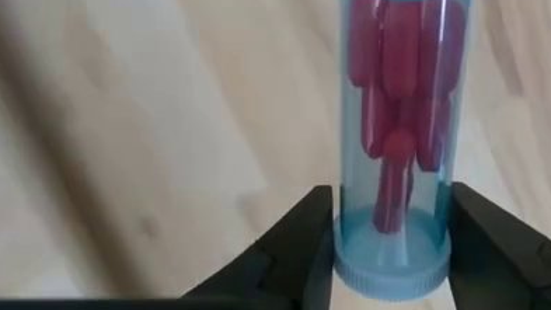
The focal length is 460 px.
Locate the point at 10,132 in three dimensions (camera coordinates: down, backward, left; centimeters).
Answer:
(-1.1, -22.9, 12.2)

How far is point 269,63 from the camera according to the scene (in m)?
0.21

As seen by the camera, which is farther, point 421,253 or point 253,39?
point 253,39

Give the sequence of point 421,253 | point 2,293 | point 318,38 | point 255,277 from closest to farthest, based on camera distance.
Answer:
1. point 255,277
2. point 421,253
3. point 318,38
4. point 2,293

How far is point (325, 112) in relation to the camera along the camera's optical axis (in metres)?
0.21

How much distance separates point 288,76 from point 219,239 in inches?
3.87

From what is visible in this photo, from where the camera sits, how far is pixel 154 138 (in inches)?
9.30

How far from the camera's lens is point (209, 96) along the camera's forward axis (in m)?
0.22

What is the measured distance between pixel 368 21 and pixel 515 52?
14.5 cm

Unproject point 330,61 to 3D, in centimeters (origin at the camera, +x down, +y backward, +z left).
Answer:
(-4.3, -20.3, -2.5)

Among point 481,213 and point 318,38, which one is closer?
point 481,213

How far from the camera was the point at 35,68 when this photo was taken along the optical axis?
0.23 metres

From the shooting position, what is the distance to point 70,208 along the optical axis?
9.77 inches

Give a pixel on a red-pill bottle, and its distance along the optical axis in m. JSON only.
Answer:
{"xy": [401, 125], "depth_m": 0.078}

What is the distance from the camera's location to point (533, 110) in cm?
19.2

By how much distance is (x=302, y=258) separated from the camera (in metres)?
0.07

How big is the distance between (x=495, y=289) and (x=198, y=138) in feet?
0.58

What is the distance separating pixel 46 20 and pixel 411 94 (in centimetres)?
20.3
